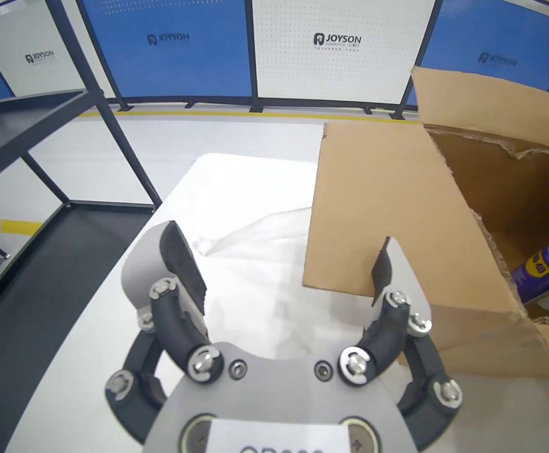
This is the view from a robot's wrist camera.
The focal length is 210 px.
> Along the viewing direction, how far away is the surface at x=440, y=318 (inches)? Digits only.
4.7
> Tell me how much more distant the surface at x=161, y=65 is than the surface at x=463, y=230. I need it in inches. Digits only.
63.1
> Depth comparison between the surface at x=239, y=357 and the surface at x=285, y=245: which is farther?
surface at x=285, y=245
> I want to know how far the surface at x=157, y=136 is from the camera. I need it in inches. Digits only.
68.5
